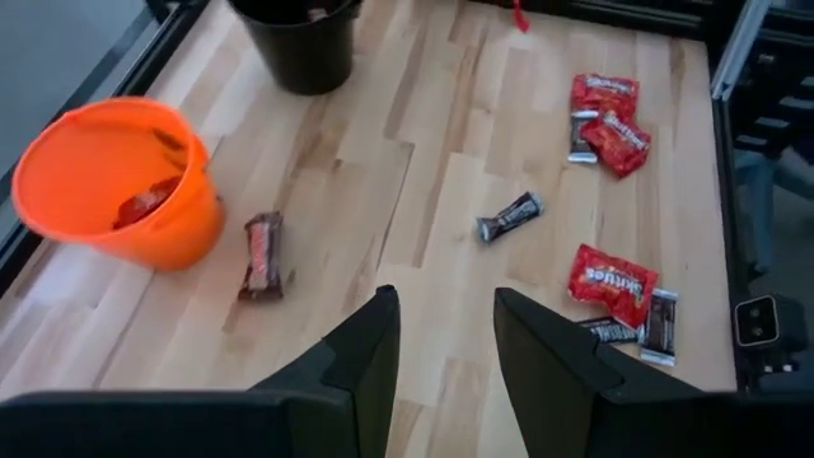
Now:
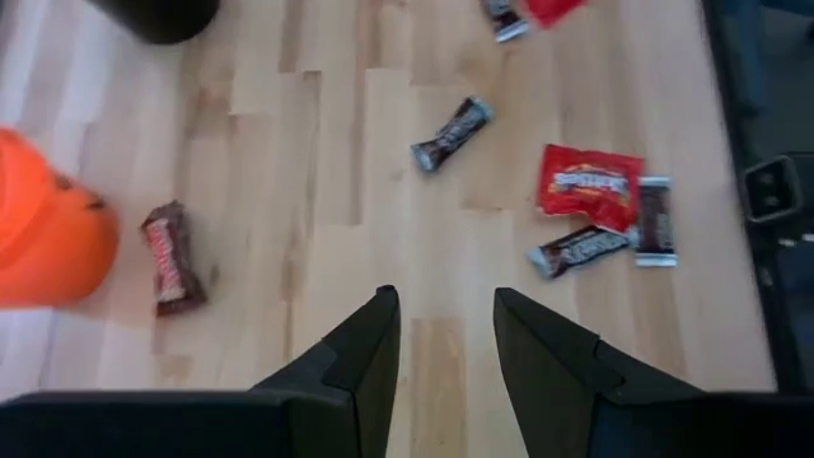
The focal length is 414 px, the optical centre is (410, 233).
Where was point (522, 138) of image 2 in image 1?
[564, 234]
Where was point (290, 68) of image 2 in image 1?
[392, 136]
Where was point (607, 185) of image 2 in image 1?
[626, 286]
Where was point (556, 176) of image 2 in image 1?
[586, 269]
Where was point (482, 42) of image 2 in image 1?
[547, 155]
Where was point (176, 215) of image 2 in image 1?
[277, 223]
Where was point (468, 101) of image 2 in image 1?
[527, 194]
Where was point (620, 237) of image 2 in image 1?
[630, 331]
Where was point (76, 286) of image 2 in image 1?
[183, 257]
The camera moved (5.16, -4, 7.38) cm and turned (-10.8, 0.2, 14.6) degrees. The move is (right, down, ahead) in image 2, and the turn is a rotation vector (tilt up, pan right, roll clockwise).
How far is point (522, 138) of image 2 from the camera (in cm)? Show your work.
Same point in image 1: (564, 234)
Lens distortion: small
With the camera's turn undone = (564, 234) rotated by (10.8, -0.2, -14.6) degrees = (552, 116)
Shift in x = 552 - 522 = 30 px
Pixels from centre = 552 - 410 = 142 px
Depth = (focal length * move right - pixels from centre * move ahead) / shift = (414 * 5.16 - 142 * 7.38) / 30 = (2136.24 - 1047.96) / 30 = 1088.28 / 30 = 36.3 cm
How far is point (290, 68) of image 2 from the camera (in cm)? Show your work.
Same point in image 1: (392, 136)
Lens distortion: small
With the camera's turn undone = (392, 136) rotated by (10.8, -0.2, -14.6) degrees = (354, 58)
Shift in x = 354 - 290 = 64 px
Pixels from centre = 354 - 410 = -56 px
Depth = (focal length * move right - pixels from centre * move ahead) / shift = (414 * 5.16 - (-56) * 7.38) / 64 = (2136.24 - (-413.28)) / 64 = 2549.52 / 64 = 39.8 cm
